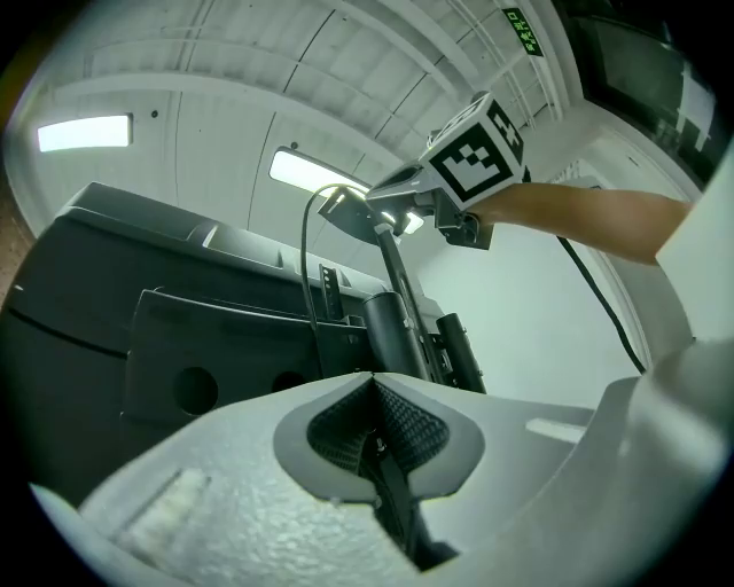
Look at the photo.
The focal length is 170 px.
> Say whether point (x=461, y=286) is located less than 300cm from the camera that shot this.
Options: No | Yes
Yes
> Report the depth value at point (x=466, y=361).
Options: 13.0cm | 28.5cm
28.5cm
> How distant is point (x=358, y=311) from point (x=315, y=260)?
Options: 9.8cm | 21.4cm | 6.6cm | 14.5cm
14.5cm
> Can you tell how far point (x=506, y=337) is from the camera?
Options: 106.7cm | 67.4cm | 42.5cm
106.7cm
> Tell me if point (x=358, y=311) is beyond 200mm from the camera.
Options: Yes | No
Yes
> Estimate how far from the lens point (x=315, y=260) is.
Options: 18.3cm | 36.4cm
36.4cm
